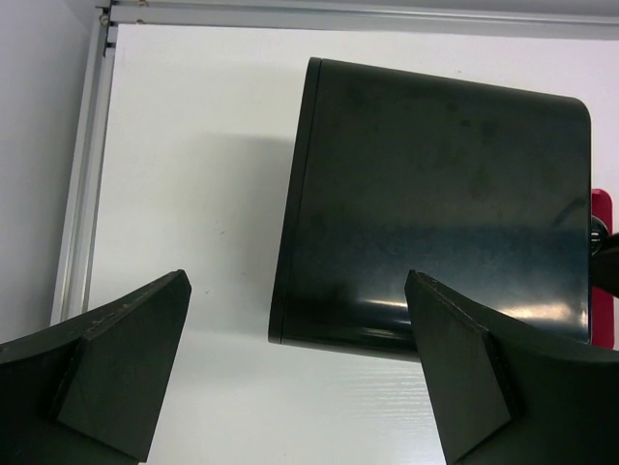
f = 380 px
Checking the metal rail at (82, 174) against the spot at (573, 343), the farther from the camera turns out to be the metal rail at (82, 174).
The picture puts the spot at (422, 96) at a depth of 0.242 metres.
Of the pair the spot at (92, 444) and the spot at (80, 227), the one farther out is the spot at (80, 227).
